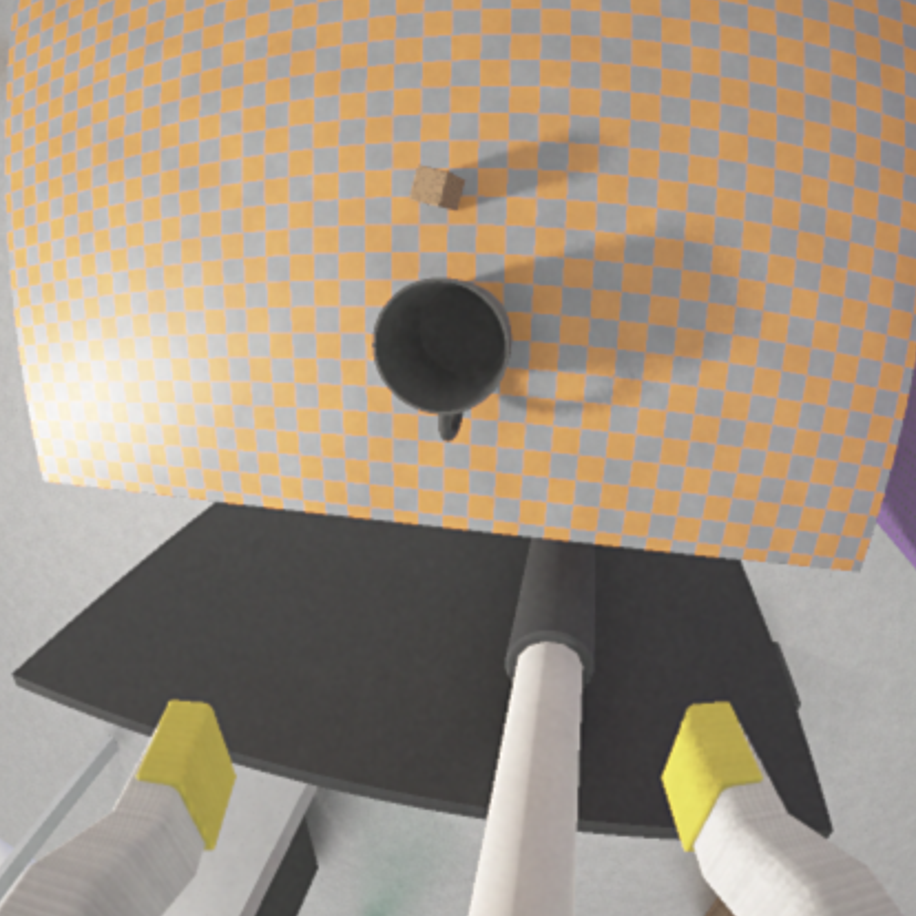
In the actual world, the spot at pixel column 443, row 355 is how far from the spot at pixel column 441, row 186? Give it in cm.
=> 14.9
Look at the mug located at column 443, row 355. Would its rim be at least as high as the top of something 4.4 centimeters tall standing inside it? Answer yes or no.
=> Yes
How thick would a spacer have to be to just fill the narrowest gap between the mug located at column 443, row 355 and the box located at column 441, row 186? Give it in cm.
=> 5.3
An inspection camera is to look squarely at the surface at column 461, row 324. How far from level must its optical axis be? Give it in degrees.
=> 90
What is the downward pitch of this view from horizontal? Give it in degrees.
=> 67
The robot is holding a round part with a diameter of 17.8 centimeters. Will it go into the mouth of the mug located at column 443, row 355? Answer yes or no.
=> No
